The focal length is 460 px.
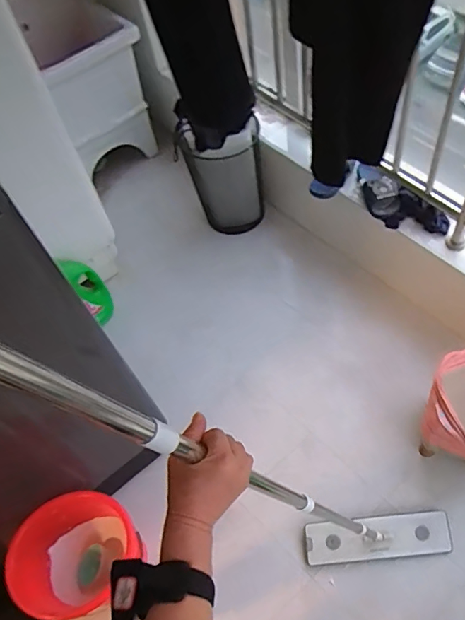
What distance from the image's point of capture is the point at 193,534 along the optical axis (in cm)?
41.7

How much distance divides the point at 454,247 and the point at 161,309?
101.5cm

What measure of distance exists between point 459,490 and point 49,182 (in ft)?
4.836

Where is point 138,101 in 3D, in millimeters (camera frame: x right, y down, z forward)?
(-310, -716, 1954)

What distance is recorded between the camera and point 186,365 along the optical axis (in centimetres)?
164.2

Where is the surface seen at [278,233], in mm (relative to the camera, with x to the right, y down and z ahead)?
(192, -269, 1846)

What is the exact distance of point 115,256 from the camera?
1.742 m

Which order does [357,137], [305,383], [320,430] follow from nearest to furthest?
[357,137]
[320,430]
[305,383]

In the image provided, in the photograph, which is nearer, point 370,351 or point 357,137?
point 357,137

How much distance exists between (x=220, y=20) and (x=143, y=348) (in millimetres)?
928

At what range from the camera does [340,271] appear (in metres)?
1.759

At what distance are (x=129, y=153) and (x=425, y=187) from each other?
1.187 m

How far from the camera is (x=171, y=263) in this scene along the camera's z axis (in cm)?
186.8

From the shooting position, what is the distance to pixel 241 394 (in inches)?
62.37

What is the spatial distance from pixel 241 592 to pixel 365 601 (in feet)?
1.052

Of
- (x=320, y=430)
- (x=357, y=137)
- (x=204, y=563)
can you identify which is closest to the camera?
(x=204, y=563)

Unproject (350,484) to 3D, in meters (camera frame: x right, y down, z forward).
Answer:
(0.350, 0.515, 1.252)

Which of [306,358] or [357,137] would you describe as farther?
[306,358]

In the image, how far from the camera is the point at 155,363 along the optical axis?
1.618 metres

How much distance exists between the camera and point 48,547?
3.632ft

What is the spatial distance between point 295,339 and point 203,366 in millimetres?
349

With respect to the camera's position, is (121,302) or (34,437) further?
(121,302)

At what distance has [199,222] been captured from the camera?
1938 millimetres
